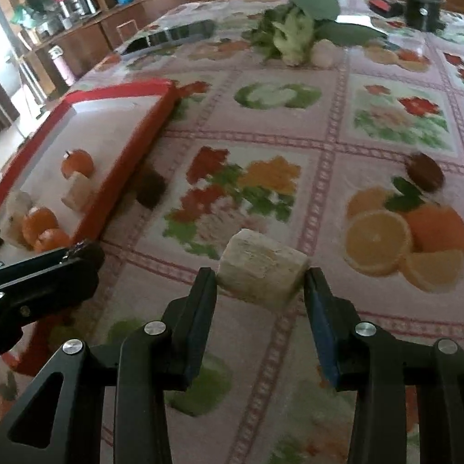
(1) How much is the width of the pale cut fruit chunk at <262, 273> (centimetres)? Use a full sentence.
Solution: A grasp on the pale cut fruit chunk at <262, 273> requires a jaw opening of about 3.4 centimetres.
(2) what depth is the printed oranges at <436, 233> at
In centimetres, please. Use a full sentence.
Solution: The printed oranges at <436, 233> sits 15.4 centimetres from the camera.
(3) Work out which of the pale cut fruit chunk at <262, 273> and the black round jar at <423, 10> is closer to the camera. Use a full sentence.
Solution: For the pale cut fruit chunk at <262, 273> versus the black round jar at <423, 10>, closer to the camera is the pale cut fruit chunk.
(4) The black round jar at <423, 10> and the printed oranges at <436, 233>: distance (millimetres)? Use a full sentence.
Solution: From the black round jar at <423, 10> to the printed oranges at <436, 233> it is 373 millimetres.
